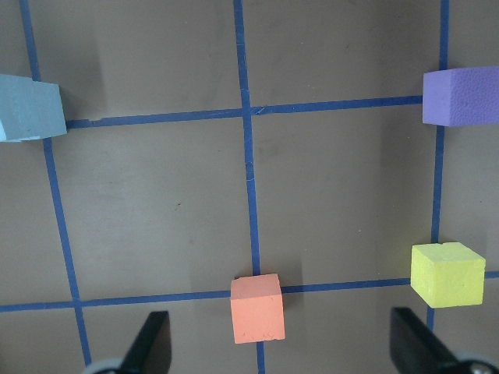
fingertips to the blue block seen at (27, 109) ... left by 9.4 inches, up by 4.4 inches, forward by 8.7 inches
